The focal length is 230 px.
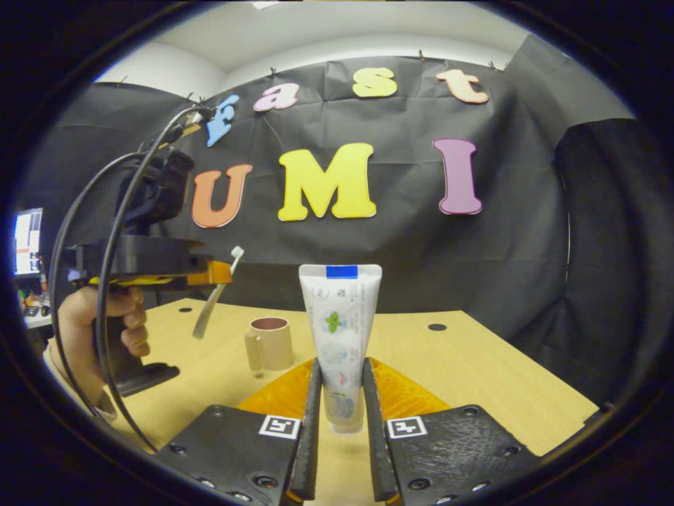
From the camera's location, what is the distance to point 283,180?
2.600 ft

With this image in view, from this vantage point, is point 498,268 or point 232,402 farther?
point 498,268

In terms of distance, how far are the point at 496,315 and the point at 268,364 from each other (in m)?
0.729

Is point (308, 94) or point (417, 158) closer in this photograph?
point (417, 158)

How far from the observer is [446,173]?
611 mm

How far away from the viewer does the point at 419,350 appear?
44.5cm

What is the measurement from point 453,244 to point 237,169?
0.907m

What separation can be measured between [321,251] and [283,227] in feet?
0.565

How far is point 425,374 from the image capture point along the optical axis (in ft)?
1.121

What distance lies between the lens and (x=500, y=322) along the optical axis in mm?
604

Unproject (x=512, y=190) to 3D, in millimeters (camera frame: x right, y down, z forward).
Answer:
(594, -251, 564)

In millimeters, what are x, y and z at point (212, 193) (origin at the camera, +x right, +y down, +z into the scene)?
(-557, -302, 862)

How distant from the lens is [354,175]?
728mm

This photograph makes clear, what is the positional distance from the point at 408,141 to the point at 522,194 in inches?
18.15

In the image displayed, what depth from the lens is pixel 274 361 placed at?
0.375 m

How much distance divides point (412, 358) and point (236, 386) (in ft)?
1.178

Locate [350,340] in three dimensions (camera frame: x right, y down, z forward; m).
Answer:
(0.007, 0.054, 0.114)

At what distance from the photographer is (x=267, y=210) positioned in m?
0.797

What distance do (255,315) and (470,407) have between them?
75.1 centimetres

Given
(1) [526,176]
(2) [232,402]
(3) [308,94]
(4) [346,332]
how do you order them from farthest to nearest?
(3) [308,94], (1) [526,176], (2) [232,402], (4) [346,332]

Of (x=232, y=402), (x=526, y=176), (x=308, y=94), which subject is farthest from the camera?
(x=308, y=94)

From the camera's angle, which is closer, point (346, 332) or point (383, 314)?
point (346, 332)

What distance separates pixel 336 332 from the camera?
115mm
